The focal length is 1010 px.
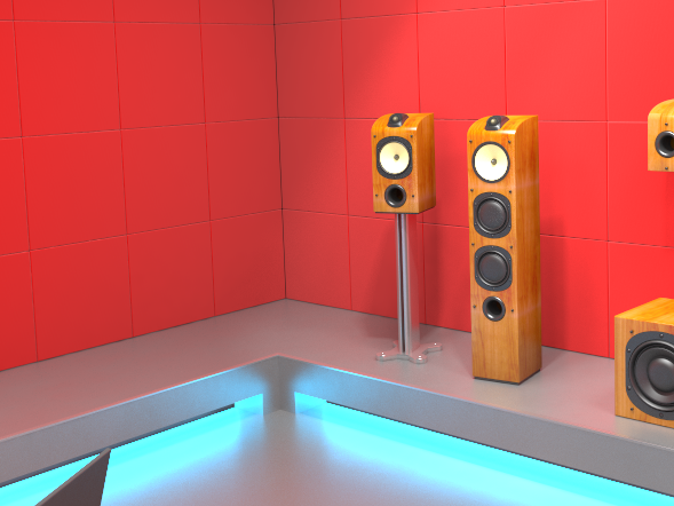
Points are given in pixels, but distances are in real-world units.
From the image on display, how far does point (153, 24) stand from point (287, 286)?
5.32 ft

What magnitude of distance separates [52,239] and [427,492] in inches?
81.3

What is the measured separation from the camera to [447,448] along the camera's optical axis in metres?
4.05

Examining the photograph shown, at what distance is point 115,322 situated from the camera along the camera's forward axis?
4.89 m

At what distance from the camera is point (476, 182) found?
3.93 m

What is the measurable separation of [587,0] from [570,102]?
43cm

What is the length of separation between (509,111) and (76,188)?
199 cm

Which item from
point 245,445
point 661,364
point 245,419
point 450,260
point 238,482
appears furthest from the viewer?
point 450,260

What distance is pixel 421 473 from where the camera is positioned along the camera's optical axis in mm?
3821

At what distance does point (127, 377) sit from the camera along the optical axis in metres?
4.33

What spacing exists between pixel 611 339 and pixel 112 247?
231cm

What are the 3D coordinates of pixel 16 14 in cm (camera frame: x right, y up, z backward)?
(-137, 102, -436)

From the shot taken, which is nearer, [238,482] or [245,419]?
[238,482]

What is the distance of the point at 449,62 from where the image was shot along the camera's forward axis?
15.2 feet

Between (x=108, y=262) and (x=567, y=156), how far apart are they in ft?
7.13

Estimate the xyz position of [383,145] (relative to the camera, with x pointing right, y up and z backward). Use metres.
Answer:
(0.20, 0.45, -4.23)

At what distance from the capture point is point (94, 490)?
1447 millimetres

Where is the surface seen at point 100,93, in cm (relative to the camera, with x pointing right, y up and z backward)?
(-109, 74, -469)

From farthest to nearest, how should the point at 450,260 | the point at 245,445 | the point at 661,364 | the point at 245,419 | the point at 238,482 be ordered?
the point at 450,260, the point at 245,419, the point at 245,445, the point at 238,482, the point at 661,364

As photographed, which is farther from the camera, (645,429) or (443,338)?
(443,338)

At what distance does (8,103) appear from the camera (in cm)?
438

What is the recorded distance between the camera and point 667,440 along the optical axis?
335cm

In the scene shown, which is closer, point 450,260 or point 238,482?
point 238,482
